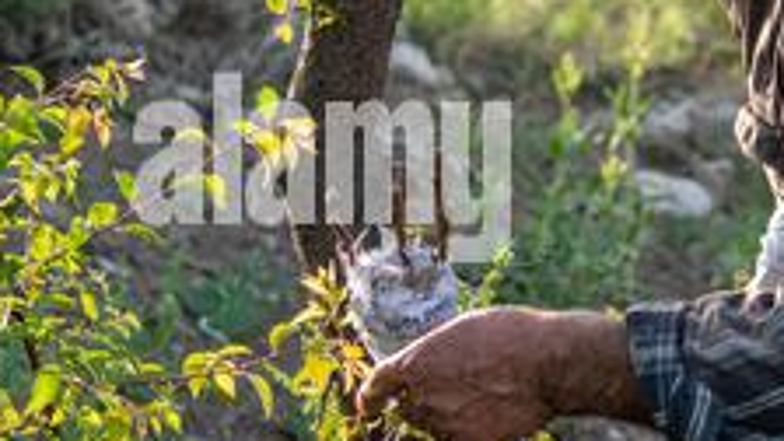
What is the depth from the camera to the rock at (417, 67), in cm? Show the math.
Edge pixels: (390, 56), (452, 80)
Actual span across the view ≈ 14.2 cm
Span in the image = √((452 - 390)² + (80 - 56)²) = 66 px
Focal length ≈ 2920 px
Depth = focal length × actual span / span in the image = 2920 × 14.2 / 66 = 628.2 cm
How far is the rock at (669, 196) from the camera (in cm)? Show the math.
Edge pixels: (636, 188), (715, 204)
Actual span across the view ≈ 16.8 cm
Span in the image = √((715 - 636)² + (204 - 188)²) = 81 px
Depth = focal length × actual span / span in the image = 2920 × 16.8 / 81 = 605.6 cm
